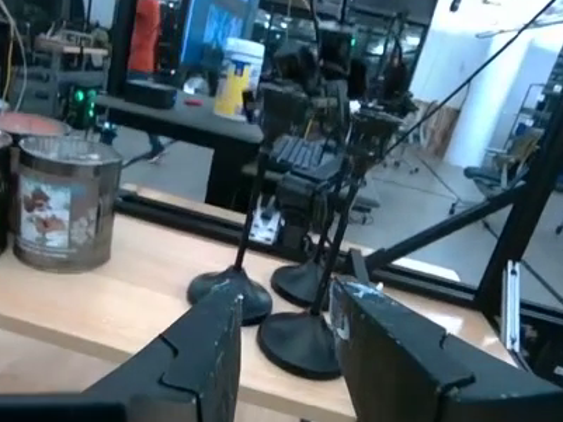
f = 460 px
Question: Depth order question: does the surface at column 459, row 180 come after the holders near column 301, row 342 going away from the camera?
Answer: yes

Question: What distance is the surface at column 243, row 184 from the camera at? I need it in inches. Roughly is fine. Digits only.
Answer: 46

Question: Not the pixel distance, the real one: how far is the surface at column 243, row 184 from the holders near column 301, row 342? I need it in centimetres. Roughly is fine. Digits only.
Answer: 88

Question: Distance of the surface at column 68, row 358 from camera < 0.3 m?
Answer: no

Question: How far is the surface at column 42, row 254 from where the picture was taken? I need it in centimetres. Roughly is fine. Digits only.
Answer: 32

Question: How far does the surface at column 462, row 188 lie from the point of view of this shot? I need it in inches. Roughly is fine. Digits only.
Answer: 190

